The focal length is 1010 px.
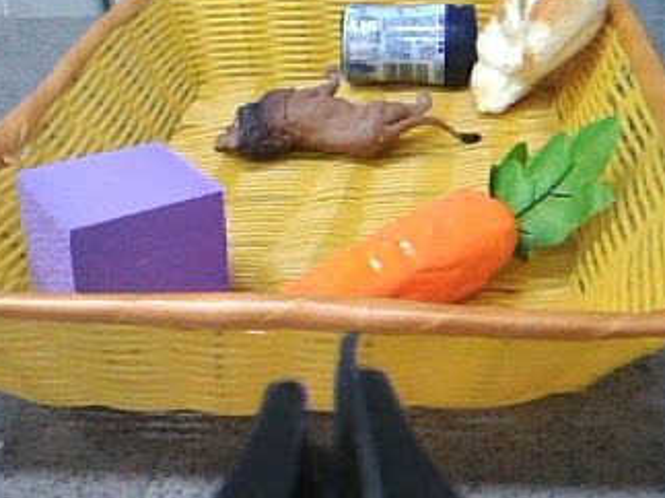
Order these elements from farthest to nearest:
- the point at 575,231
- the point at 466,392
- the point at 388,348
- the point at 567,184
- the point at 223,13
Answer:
1. the point at 223,13
2. the point at 575,231
3. the point at 567,184
4. the point at 466,392
5. the point at 388,348

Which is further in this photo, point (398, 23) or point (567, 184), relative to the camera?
point (398, 23)

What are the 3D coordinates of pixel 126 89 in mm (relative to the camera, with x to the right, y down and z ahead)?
(-112, -87, 547)

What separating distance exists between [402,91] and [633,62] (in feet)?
0.612

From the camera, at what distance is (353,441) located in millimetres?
97

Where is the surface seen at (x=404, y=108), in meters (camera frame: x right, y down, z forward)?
(0.038, -0.074, 0.529)

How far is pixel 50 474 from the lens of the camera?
356 mm

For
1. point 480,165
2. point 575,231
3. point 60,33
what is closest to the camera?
point 575,231

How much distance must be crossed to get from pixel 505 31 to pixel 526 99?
2.11 inches

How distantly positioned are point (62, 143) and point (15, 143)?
0.122ft

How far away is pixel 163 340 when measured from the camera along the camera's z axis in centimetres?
30.7

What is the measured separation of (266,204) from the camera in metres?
0.497

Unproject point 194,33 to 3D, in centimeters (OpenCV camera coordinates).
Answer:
(-8.6, -13.4, 62.3)

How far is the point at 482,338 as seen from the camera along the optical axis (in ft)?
0.963

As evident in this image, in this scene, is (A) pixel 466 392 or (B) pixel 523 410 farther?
(B) pixel 523 410

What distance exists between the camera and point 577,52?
51.1cm

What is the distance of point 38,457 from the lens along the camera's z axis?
1.192 ft

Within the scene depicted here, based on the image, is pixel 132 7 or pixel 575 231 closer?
pixel 575 231

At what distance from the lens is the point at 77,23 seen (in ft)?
2.587

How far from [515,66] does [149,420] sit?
0.887ft

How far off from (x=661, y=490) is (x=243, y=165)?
28.2 cm

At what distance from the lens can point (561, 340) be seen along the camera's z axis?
0.962 feet

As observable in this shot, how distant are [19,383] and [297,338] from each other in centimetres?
10.7
